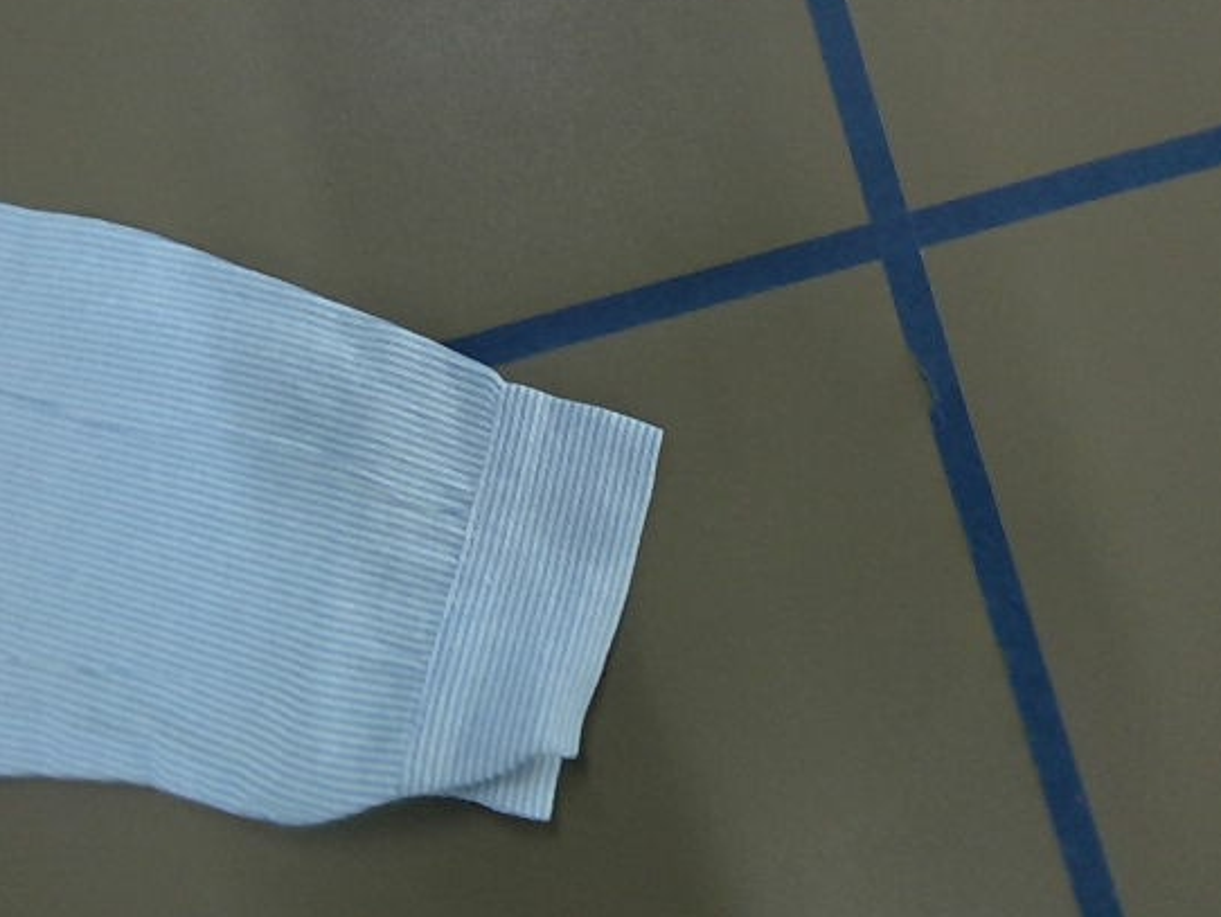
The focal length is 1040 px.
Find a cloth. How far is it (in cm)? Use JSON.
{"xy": [201, 535], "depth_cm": 27.9}
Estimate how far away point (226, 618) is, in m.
0.27
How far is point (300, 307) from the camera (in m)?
0.28
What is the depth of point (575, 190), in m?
0.28
